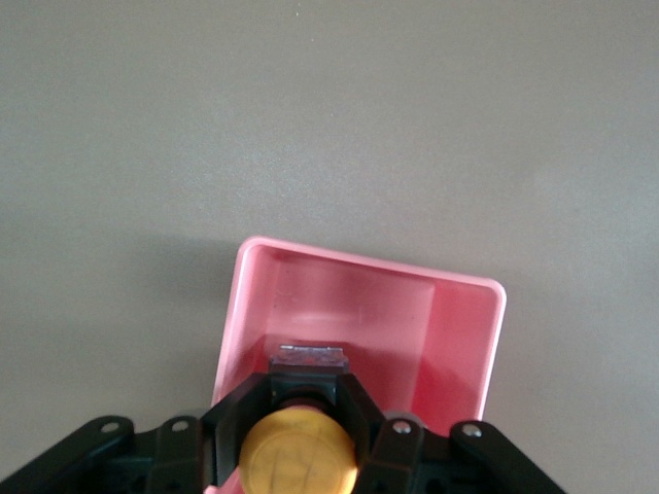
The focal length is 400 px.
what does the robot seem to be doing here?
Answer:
moving a round yellow object at a pink bin
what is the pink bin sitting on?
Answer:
the pink bin is on a plain grey surface.
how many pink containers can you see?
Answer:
there is one pink container.
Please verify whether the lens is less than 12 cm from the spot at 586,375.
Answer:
Nope.
